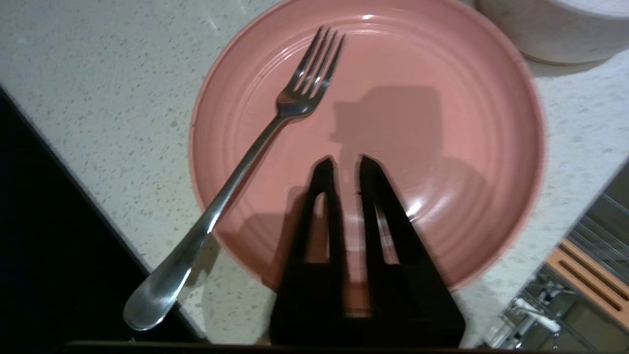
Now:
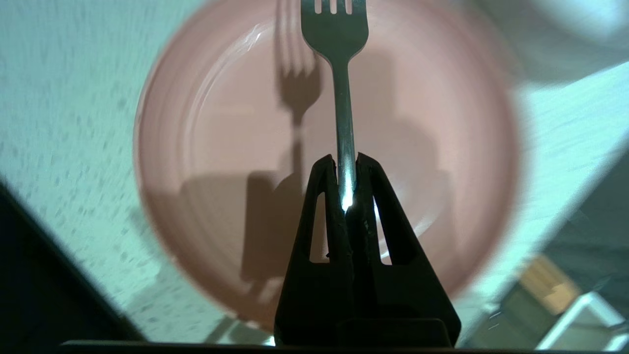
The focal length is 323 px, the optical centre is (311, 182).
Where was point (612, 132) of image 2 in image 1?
out of view
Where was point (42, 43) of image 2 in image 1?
[116, 82]
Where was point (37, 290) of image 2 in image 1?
[109, 278]
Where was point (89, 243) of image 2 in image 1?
[148, 239]
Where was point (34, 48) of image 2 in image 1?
[110, 87]
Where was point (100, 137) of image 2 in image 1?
[157, 152]
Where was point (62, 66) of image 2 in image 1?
[130, 98]
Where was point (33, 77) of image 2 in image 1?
[109, 109]
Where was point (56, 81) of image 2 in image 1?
[125, 111]
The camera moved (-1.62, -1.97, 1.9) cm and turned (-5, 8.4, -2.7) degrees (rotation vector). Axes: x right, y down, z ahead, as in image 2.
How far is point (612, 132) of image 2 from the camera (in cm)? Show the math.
In image 1: out of view, so can't triangulate
Depth by eye ≈ 19.7 cm
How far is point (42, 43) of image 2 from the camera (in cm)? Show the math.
In image 1: (116, 82)
Lens distortion: small
Without the rotation = (116, 82) rotated by (5, -8.4, 2.7) degrees = (42, 25)
Disparity in y = 25 - 43 = -18 px
Pixels from centre = 25 - 182 = -157 px
Depth = (focal length · move down - pixels from centre · move ahead) / disparity = (323 · (-1.97) - (-157) · 1.9) / (-18) = (-636.31 - (-298.3)) / (-18) = -338.01 / (-18) = 18.8 cm
